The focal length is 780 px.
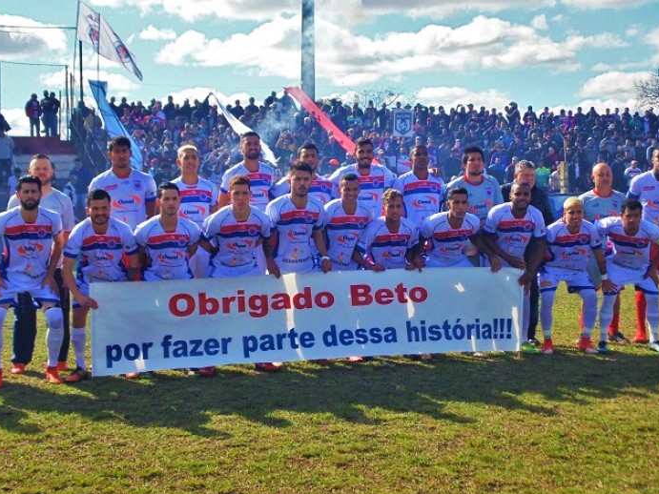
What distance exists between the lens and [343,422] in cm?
630

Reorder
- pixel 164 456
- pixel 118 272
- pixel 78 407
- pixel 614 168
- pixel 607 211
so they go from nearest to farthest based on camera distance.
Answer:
pixel 164 456
pixel 78 407
pixel 118 272
pixel 607 211
pixel 614 168

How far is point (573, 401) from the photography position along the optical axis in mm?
6897

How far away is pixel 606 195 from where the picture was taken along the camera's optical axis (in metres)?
9.77

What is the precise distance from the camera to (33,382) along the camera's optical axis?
782cm

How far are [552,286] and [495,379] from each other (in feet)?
5.98

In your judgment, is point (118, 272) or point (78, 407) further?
point (118, 272)

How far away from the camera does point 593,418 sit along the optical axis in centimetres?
634

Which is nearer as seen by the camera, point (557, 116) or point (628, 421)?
point (628, 421)

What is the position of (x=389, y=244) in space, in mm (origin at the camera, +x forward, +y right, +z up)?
(8919, 685, 27)

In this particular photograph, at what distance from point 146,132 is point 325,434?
19770 mm

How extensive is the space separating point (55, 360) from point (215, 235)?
2032 millimetres

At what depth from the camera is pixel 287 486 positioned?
499cm

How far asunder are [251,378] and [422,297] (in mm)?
2138

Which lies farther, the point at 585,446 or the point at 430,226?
the point at 430,226

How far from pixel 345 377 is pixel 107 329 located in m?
2.45

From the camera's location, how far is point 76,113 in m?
22.2

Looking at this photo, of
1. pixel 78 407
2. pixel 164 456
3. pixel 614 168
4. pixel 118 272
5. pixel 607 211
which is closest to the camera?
pixel 164 456

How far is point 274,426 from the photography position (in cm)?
624

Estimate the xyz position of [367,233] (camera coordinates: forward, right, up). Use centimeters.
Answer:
(897, 44, 16)

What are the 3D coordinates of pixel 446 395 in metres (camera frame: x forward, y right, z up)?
(7.15, 1.07, -1.36)

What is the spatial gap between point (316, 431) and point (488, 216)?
3.95 m

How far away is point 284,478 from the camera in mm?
5136
